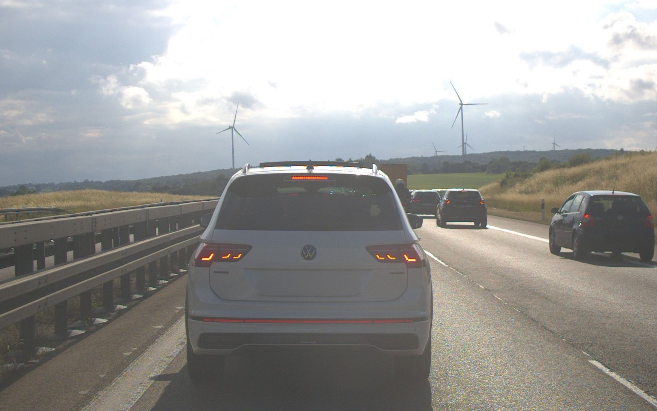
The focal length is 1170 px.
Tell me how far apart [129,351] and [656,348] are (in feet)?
15.9

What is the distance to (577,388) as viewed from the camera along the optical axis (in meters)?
8.72

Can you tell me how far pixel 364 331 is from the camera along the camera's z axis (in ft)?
25.8

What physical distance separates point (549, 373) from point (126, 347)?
156 inches

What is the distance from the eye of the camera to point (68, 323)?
12386 mm

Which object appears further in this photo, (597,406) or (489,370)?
(489,370)

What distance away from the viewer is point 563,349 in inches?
425

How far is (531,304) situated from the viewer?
48.8 feet

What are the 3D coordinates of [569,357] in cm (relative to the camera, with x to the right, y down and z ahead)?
(216, 138, 1044)

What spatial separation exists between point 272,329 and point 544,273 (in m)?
12.6

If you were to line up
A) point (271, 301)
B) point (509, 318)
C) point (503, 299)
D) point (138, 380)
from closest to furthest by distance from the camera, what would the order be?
point (271, 301) < point (138, 380) < point (509, 318) < point (503, 299)

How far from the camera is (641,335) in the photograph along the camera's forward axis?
11.6 metres

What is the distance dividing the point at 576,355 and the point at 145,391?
13.1ft

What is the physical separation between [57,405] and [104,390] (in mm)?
559

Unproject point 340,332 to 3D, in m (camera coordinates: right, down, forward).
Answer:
(0.10, 0.88, 7.91)

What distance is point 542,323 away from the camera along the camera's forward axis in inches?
505

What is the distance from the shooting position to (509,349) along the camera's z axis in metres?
10.7

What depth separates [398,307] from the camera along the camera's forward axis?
7.99 metres

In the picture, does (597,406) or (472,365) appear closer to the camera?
(597,406)

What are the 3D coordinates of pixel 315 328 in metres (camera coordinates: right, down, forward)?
(-0.07, 0.84, 7.85)

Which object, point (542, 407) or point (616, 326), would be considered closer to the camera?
point (542, 407)

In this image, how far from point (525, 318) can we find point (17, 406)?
22.1ft

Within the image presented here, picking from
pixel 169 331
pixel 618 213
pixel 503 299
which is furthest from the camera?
pixel 618 213
